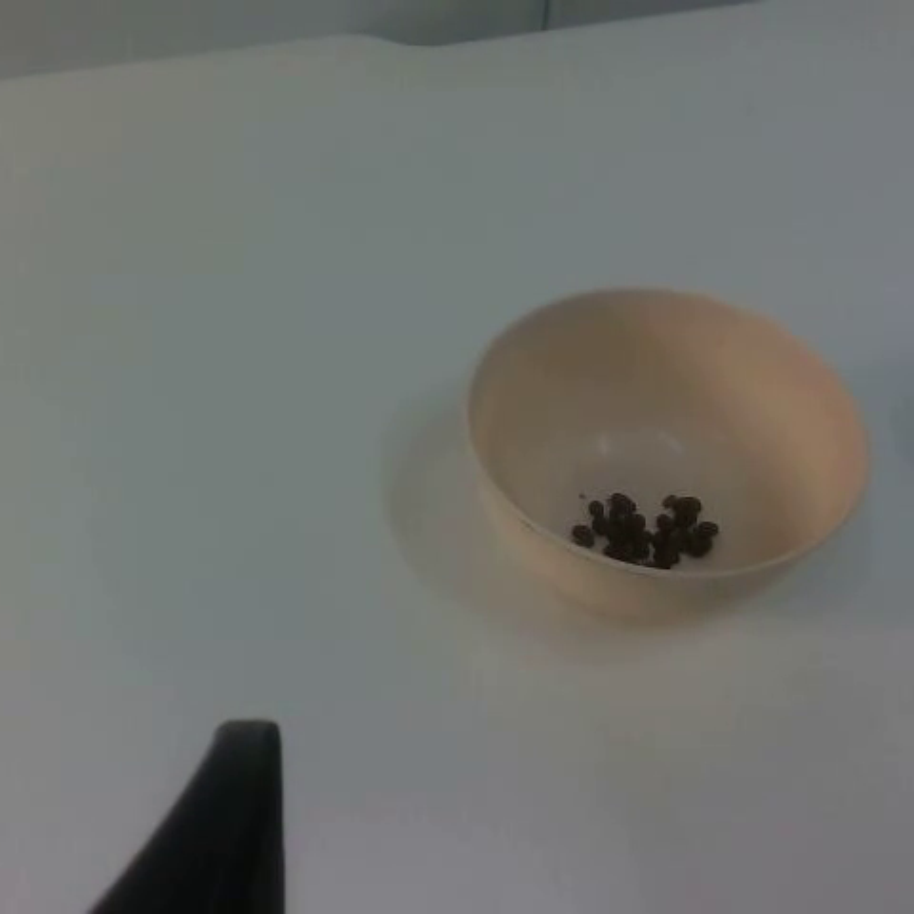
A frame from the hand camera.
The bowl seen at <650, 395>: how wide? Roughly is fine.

About 15 centimetres across.

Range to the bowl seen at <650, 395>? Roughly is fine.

About 50 centimetres.

